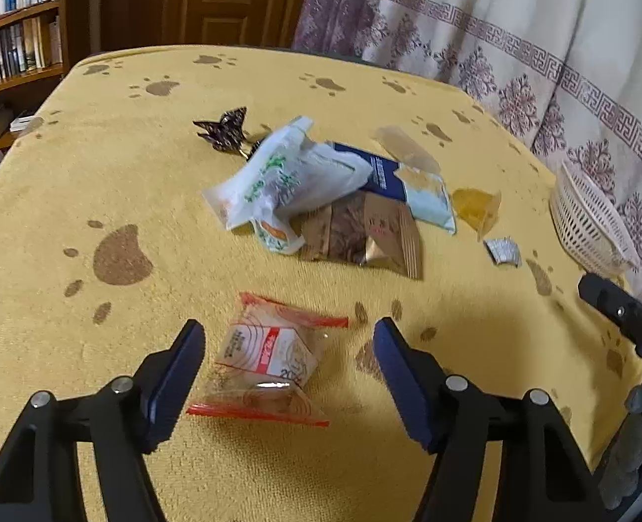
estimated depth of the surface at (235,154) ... 22.8 cm
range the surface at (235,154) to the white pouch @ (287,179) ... 8.4 cm
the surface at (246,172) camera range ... 19.3 cm
